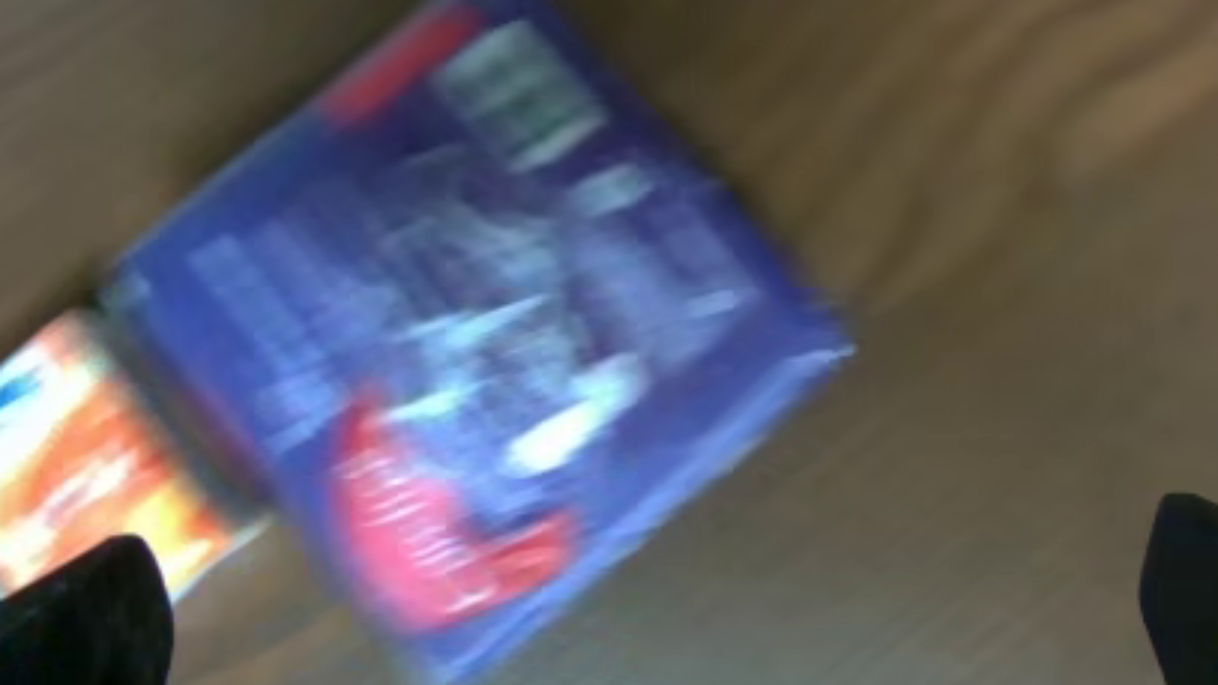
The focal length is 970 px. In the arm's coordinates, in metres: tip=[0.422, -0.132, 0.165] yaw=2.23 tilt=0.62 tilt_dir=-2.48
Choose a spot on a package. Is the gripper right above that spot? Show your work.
Package: at (480, 321)
Going straight down, the gripper lands at: (629, 512)
Error right in the image: about -0.033 m
Error up in the image: about 0.041 m
Image right, in the arm's axes = (cos(yaw), sin(yaw)) = (cos(2.23), sin(2.23)) = (-0.612, 0.790)
Image up, in the arm's axes = (-sin(yaw), cos(yaw)) = (-0.790, -0.612)
Move = error right * image right + error up * image up = -0.033 * (-0.612, 0.790) + 0.041 * (-0.790, -0.612) = (-0.012, -0.051) m
Goal = tip + move = (0.422, -0.132) + (-0.012, -0.051) = (0.410, -0.183) m
Distance to move = sqrt((-0.012)^2 + (-0.051)^2) = 0.052 m
Lined up (within 0.02 m)? 0.052 >= 0.02, so no
